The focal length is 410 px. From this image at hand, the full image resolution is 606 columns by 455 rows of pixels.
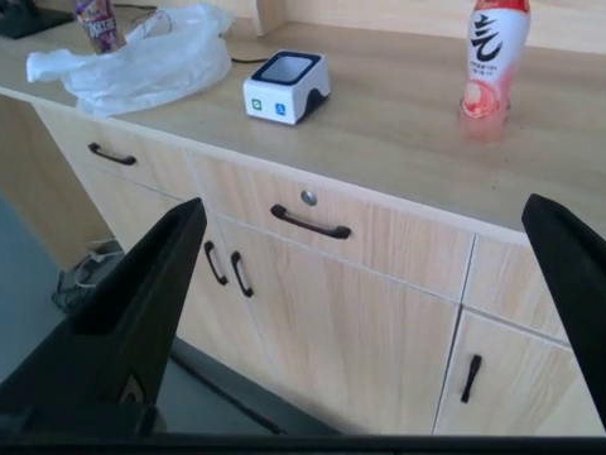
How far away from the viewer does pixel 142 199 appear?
88.9 cm

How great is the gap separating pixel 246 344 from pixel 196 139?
0.667 m

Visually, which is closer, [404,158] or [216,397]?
[404,158]

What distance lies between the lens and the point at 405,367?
72.2cm

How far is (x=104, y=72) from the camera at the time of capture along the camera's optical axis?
27.19 inches

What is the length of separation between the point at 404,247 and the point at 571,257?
1.414 feet

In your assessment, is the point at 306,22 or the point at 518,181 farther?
the point at 306,22

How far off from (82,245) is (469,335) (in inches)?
72.33

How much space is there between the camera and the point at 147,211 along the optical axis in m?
0.916

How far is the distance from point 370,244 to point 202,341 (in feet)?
3.198

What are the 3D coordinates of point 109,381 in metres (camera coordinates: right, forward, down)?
(-0.033, 0.072, 0.026)

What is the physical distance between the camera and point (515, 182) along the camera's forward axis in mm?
469

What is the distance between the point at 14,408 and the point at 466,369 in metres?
0.655

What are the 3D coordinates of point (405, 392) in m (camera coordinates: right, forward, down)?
(0.201, 0.785, 0.321)

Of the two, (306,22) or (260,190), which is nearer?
(260,190)

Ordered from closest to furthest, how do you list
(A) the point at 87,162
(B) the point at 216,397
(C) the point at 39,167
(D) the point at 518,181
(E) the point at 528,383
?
(D) the point at 518,181, (E) the point at 528,383, (A) the point at 87,162, (B) the point at 216,397, (C) the point at 39,167

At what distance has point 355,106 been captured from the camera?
645 mm

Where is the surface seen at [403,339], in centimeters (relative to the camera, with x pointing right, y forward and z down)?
(16.5, 66.3, 18.4)

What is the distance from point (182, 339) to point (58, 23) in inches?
41.74

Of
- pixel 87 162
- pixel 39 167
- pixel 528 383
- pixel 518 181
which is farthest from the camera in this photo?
pixel 39 167

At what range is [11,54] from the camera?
3.626 feet

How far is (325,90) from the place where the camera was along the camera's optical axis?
663 millimetres

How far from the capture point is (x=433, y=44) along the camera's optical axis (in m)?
0.782
